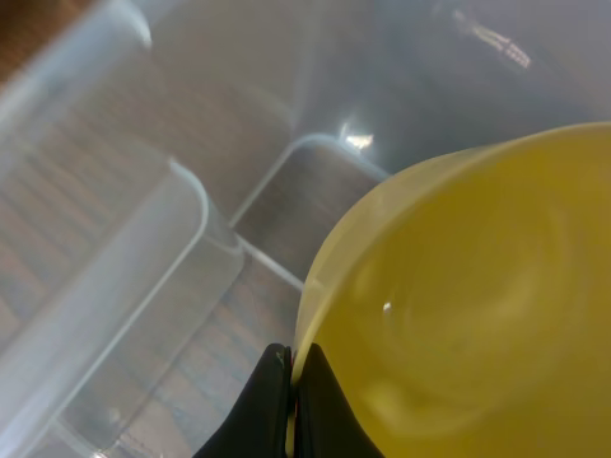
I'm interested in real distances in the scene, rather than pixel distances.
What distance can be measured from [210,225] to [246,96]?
0.070 metres

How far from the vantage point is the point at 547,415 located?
15.1cm

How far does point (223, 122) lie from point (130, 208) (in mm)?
61

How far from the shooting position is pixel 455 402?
14.6 cm

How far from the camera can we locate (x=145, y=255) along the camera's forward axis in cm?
18.4

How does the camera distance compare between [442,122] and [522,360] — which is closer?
[522,360]

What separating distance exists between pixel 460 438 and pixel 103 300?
0.496 ft

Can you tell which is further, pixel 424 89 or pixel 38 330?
pixel 424 89

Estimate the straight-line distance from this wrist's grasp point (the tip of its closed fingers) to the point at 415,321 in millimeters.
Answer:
67

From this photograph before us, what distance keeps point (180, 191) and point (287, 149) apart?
0.056 metres

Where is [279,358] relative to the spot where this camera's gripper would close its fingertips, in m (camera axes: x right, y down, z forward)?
(-0.001, -0.007, -0.008)

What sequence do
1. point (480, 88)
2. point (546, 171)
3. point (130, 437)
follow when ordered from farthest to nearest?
point (480, 88), point (130, 437), point (546, 171)

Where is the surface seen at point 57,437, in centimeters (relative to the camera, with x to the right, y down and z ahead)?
(-10.1, 8.5, 16.3)

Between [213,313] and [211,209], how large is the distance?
0.159 ft

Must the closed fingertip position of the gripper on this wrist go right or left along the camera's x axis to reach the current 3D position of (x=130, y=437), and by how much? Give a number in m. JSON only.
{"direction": "left", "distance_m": 0.068}

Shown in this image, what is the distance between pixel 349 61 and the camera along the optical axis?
22.3 centimetres

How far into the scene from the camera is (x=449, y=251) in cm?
14.3

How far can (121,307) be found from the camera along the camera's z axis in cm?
17.8

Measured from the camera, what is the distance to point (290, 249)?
193mm

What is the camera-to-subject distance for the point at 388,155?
21.4 cm

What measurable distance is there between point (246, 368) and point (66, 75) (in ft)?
0.542

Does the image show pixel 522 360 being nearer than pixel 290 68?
Yes

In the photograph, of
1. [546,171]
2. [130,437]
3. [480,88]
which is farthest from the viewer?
[480,88]

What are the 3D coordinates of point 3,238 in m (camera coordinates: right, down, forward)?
(-0.134, 0.004, 0.176)

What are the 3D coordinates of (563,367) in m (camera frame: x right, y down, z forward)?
(0.093, 0.050, 0.151)

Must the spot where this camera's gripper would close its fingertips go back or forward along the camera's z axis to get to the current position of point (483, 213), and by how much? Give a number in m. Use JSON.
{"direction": "forward", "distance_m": 0.043}

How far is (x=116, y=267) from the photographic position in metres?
0.181
